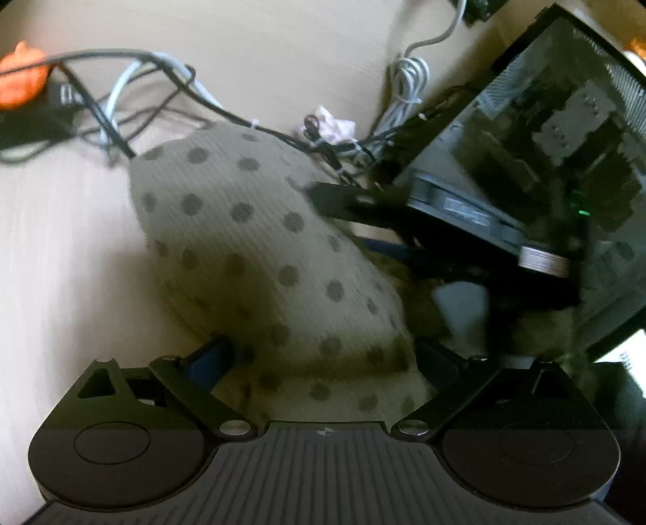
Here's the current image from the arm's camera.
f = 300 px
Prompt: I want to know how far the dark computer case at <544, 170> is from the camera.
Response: That's 26.5 centimeters.

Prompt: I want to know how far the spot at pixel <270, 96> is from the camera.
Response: That's 28.4 centimeters.

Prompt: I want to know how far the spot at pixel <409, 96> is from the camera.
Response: That's 32.5 centimeters.

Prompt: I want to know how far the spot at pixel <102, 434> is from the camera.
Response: That's 4.6 centimeters.

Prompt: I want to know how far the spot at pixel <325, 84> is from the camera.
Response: That's 30.1 centimeters.

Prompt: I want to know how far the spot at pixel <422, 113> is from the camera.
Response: That's 35.8 centimeters.

